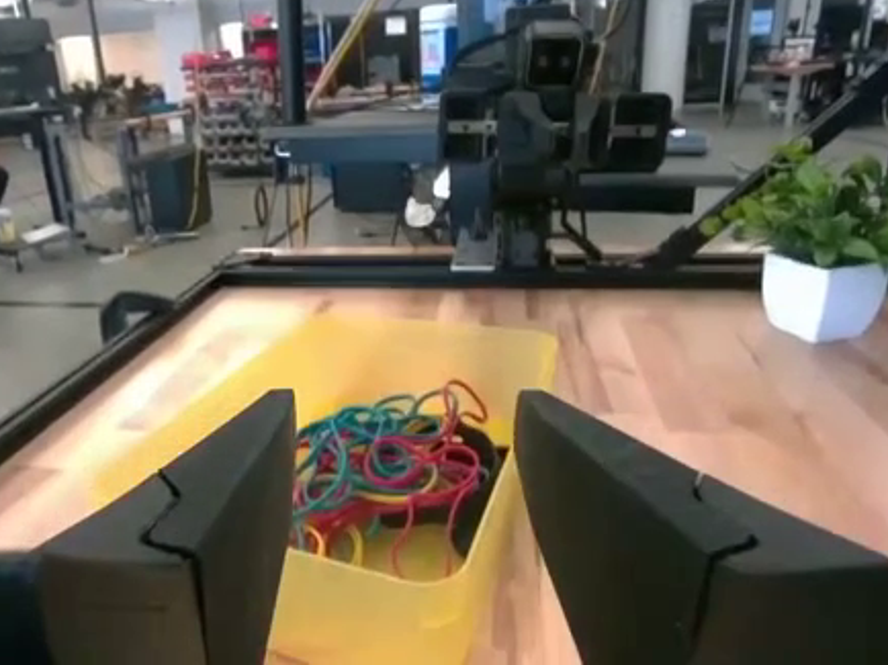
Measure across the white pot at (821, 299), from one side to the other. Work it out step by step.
True span ≈ 5.9 cm
Edges: (819, 343), (826, 270)
Span in the image = √((826 - 819)² + (343 - 270)²) = 73 px
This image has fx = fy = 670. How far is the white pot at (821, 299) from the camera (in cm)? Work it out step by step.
Distance = focal length × true span / span in the image = 670 × 5.9 / 73 = 54.2 cm
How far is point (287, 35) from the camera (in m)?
1.021
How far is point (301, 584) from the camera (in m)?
0.247
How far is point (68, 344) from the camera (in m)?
2.424
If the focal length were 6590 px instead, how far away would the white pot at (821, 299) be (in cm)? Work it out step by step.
Distance = focal length × true span / span in the image = 6590 × 5.9 / 73 = 532.6 cm
